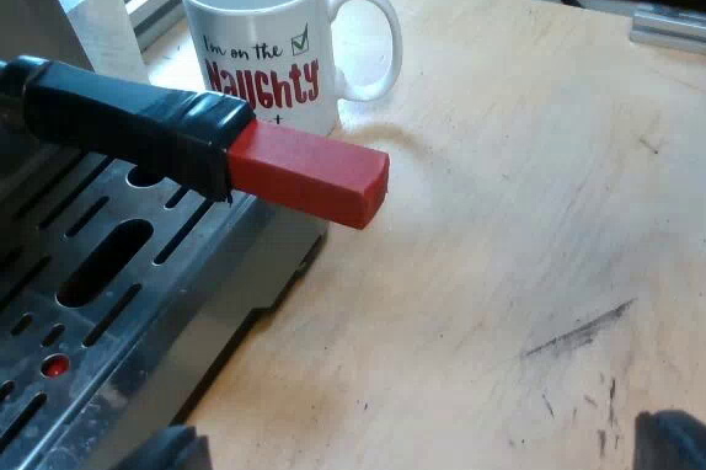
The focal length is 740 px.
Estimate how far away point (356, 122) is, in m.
0.49
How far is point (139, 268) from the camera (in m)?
0.33
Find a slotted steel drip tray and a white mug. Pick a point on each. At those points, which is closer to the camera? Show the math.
Slotted steel drip tray: pixel (132, 278), depth ≈ 32.5 cm
White mug: pixel (263, 46), depth ≈ 41.2 cm
Depths: 32.5 < 41.2
Closer to the camera: slotted steel drip tray
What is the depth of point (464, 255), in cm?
41.1
